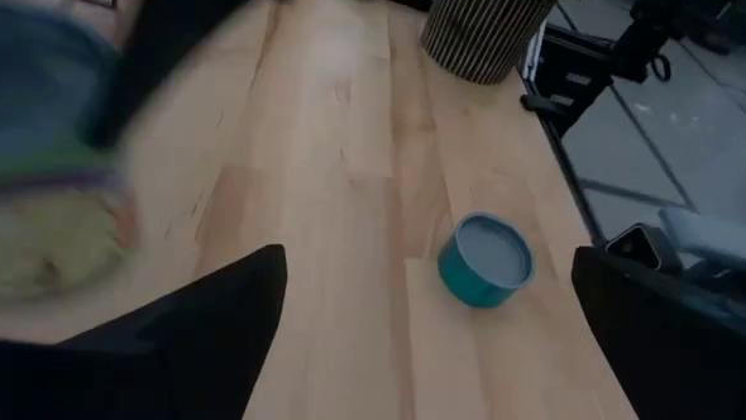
<question>Sideways move to line up with the plant pot near x=479, y=22, please.</question>
<answer>77 millimetres to the right</answer>
<question>Going 800 millimetres along the direction the fingers point: short of the plant pot near x=479, y=22 still? (Y/N)</question>
<answer>N</answer>
